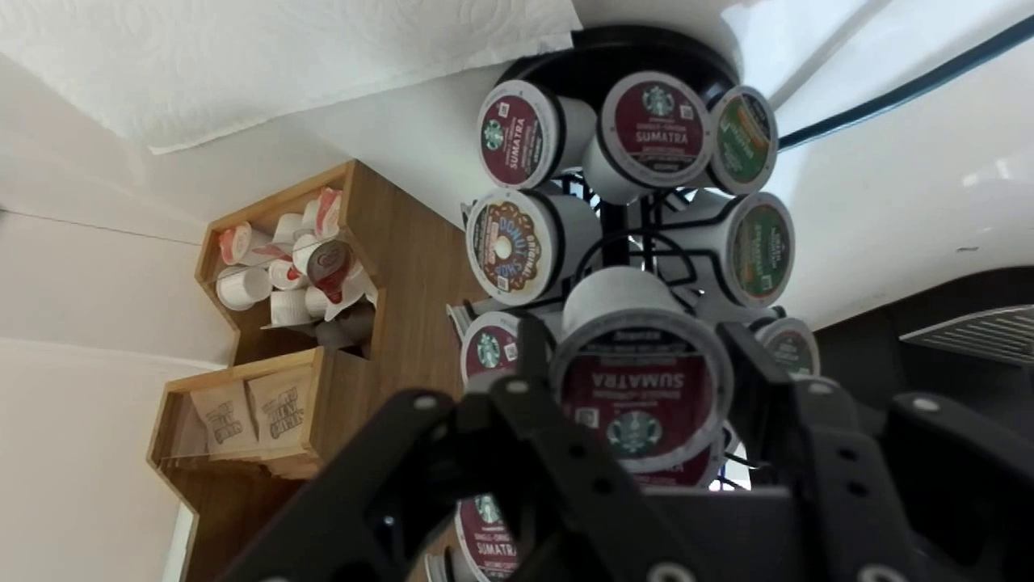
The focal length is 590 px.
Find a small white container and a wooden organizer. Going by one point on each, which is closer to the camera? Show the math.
Small white container: pixel (536, 124), depth ≈ 26.3 cm
Wooden organizer: pixel (404, 241), depth ≈ 41.9 cm
Comparison: 26.3 < 41.9
Closer: small white container
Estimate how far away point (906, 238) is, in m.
0.47
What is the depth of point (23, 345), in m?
0.44
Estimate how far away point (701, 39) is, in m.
0.29
